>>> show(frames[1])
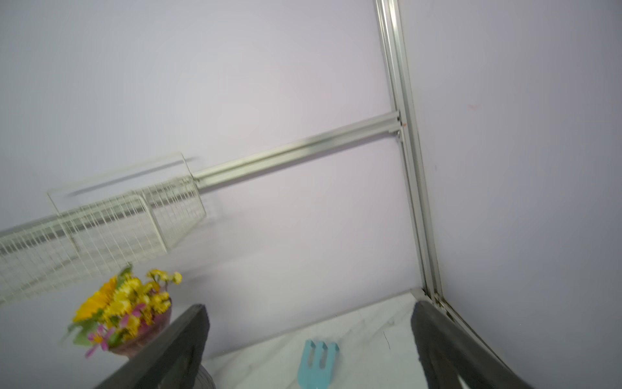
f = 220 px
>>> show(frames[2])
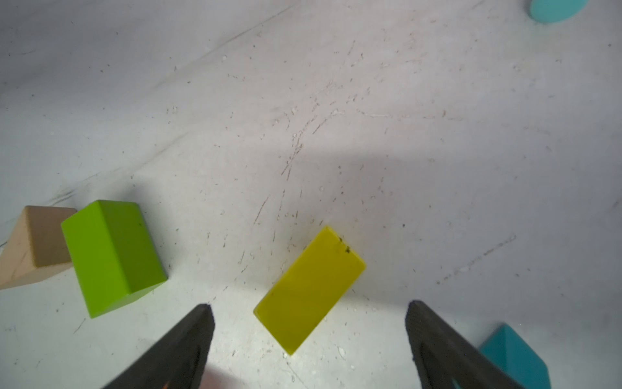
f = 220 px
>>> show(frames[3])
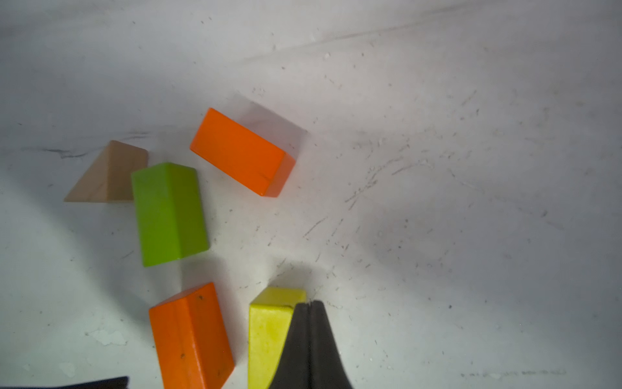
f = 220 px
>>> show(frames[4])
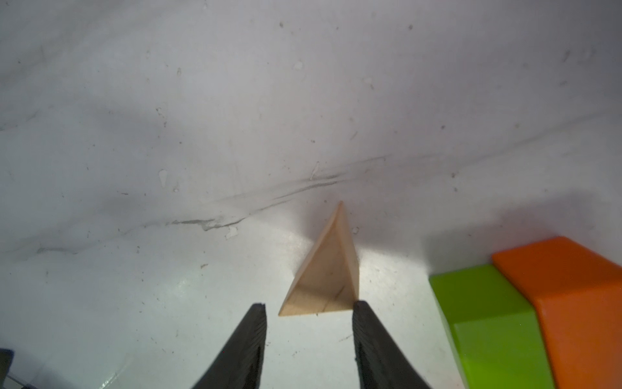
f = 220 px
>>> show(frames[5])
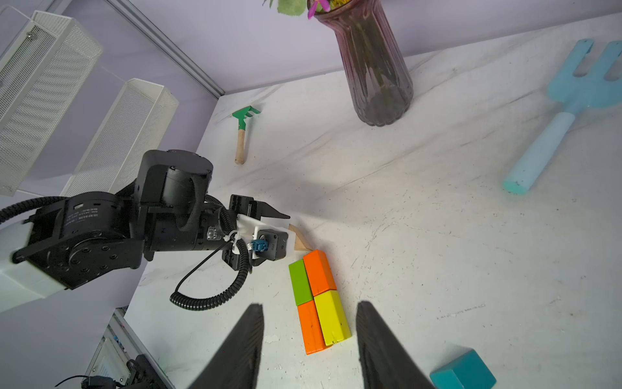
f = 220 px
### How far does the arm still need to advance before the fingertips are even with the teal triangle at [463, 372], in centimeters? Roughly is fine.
6

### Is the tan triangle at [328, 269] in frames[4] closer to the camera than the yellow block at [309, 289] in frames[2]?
yes

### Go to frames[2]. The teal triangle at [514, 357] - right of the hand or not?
yes

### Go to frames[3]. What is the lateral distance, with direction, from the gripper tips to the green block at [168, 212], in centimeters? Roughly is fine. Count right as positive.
-9

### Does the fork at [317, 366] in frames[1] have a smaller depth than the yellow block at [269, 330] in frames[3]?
no

